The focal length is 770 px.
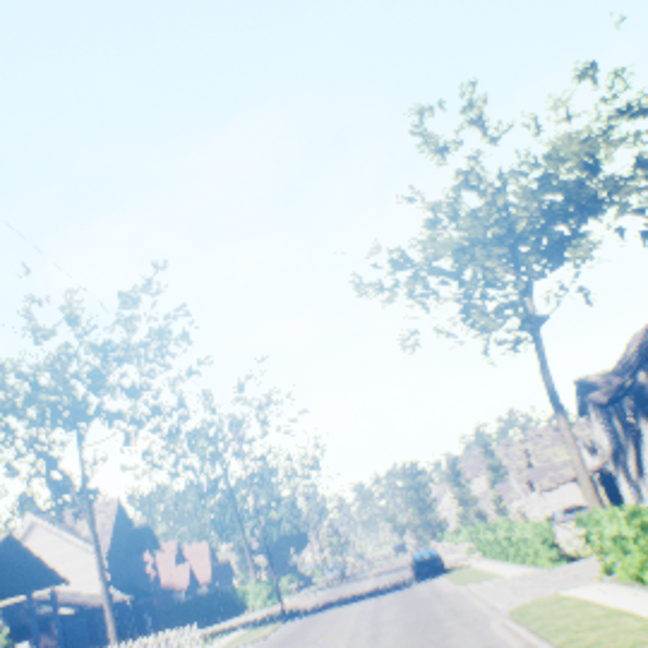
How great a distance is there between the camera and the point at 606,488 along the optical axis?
65.5 meters

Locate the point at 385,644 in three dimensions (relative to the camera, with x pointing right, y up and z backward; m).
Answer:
(1.44, -8.96, -22.89)

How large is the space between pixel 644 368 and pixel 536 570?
708 inches

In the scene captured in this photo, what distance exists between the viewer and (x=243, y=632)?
41.8 metres

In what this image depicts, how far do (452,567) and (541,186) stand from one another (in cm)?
2519

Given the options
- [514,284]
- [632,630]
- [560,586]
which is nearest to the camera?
[632,630]

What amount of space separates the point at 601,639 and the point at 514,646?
106 inches

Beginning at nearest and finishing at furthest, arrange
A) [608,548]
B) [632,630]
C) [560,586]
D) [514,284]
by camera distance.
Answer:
1. [632,630]
2. [608,548]
3. [560,586]
4. [514,284]

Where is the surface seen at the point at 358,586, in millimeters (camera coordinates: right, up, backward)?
(1909, -19566, -60359)

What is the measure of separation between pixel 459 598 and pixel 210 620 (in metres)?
42.1

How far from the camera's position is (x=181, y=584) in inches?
2810

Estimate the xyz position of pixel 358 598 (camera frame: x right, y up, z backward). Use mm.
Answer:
(1460, -15696, -46333)

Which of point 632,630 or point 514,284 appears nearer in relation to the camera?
point 632,630

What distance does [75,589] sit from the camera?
55837 millimetres

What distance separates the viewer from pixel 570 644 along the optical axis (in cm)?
1549

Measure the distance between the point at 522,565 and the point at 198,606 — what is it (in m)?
37.7

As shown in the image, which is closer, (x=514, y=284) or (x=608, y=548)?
(x=608, y=548)

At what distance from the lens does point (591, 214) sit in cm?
4037

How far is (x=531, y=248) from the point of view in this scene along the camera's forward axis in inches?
1793

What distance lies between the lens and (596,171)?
1527 inches

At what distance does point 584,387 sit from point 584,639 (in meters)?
40.3

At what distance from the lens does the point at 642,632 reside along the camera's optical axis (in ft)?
49.1
